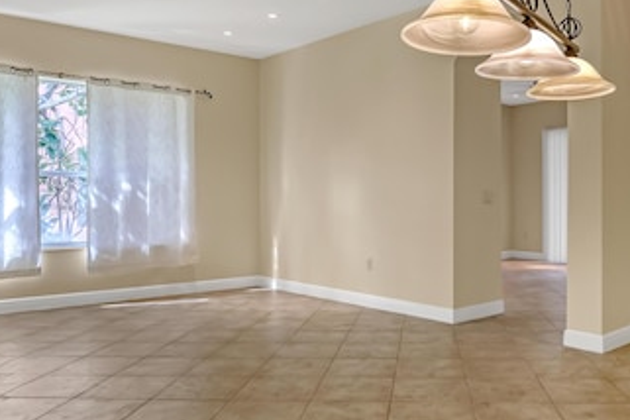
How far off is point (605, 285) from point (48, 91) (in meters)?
5.89

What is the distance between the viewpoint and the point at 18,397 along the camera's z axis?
363 cm

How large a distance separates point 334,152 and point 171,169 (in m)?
2.03

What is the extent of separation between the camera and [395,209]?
5506 mm

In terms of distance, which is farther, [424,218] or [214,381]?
[424,218]

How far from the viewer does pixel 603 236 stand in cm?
373

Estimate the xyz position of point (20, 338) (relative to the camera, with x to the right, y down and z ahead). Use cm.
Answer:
(-238, 106, 515)

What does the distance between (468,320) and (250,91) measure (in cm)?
425

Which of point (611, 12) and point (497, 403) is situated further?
point (611, 12)

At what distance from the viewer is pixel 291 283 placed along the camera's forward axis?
23.0 feet

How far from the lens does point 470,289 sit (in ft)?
16.6

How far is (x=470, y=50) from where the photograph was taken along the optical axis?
6.83ft

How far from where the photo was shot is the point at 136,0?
5.48 meters

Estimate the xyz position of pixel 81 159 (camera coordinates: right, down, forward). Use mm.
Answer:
(-2468, -559, 6565)

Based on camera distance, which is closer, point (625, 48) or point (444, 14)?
point (444, 14)

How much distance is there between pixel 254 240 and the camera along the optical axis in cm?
758

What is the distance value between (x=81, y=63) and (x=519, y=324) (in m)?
5.34

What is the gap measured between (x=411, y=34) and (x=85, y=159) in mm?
5306

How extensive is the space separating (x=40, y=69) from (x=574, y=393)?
5949 millimetres

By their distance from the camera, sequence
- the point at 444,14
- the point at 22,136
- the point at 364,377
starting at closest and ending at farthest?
the point at 444,14
the point at 364,377
the point at 22,136

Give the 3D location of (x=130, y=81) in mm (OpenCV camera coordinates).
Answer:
(-2025, -1478, 6720)

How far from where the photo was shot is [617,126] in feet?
12.6

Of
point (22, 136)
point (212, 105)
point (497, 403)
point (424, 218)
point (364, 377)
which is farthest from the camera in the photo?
point (212, 105)
